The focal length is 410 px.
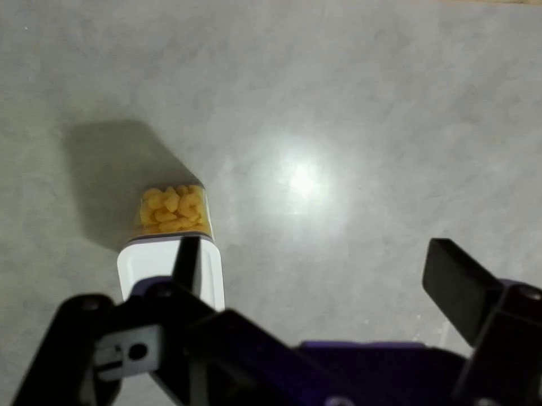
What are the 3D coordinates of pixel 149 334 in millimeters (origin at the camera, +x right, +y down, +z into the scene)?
(-33, 35, 110)

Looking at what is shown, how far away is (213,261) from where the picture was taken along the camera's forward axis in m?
0.421

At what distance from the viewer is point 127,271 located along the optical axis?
41.0 cm

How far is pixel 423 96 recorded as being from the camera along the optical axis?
1.825 feet

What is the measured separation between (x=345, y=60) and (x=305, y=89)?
59 millimetres

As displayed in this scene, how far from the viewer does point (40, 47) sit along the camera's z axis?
0.451m

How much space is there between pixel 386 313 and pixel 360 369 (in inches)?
26.59

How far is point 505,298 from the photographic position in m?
0.120

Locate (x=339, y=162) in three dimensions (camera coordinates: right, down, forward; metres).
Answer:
(0.092, -0.056, 0.577)

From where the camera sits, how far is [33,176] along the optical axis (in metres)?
0.512

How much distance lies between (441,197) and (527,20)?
0.811 ft

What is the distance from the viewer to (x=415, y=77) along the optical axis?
0.543 m

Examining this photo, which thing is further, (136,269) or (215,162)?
(215,162)

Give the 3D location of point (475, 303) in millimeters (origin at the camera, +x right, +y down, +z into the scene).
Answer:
(63, 31, 133)

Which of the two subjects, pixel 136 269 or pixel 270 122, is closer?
pixel 136 269

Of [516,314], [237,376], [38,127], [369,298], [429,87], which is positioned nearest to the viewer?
[237,376]

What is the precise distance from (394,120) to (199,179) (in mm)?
271

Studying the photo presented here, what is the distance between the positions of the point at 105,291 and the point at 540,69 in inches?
26.68

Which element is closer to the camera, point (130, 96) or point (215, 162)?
point (130, 96)

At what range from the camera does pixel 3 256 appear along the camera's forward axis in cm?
55.6

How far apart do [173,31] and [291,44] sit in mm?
139

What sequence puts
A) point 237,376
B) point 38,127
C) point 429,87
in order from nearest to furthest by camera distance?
point 237,376 → point 38,127 → point 429,87

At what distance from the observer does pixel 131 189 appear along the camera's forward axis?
54.3cm
